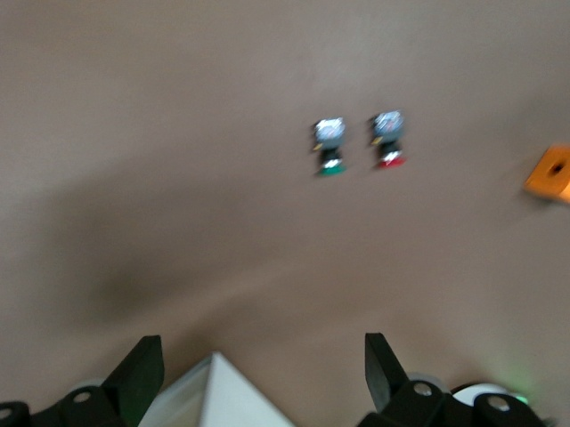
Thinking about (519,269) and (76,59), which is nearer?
(76,59)

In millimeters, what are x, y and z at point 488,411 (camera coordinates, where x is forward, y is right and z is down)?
(93, 55, 53)

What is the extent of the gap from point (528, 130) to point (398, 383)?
58.5 cm

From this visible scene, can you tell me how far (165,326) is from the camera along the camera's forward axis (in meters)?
0.576

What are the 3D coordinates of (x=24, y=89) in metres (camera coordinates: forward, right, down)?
(0.472, -0.363, -0.174)

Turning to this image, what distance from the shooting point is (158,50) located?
47.5 centimetres

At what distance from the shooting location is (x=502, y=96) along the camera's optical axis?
52.8cm

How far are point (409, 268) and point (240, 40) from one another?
0.446m

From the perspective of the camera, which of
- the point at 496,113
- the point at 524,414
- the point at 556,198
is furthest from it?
the point at 556,198

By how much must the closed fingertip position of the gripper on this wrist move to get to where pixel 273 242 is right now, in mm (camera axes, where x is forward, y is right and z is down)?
(393, -10, -15)

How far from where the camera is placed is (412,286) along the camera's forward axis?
23.46 inches

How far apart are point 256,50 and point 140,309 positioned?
1.453ft

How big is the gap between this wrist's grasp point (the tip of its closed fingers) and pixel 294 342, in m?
0.471

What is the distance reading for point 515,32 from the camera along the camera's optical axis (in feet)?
1.660

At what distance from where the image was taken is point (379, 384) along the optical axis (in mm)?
128

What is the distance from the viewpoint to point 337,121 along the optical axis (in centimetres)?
49.3

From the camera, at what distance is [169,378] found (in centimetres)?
59.8

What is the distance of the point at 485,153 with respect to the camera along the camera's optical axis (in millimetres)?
548

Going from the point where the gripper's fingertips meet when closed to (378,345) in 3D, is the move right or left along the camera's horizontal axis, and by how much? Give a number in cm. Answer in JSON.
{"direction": "right", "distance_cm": 4.8}

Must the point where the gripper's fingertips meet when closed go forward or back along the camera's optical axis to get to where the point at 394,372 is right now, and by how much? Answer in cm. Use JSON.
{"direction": "back", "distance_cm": 4.6}

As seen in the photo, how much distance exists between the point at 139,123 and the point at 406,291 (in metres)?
0.508

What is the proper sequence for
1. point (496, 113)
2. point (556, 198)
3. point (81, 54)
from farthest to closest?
point (556, 198) → point (496, 113) → point (81, 54)

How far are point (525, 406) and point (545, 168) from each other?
57.6 cm

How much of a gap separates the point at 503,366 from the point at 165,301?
640 millimetres

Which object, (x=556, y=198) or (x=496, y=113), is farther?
(x=556, y=198)

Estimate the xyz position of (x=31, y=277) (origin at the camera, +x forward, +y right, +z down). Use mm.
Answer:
(534, -400, 98)
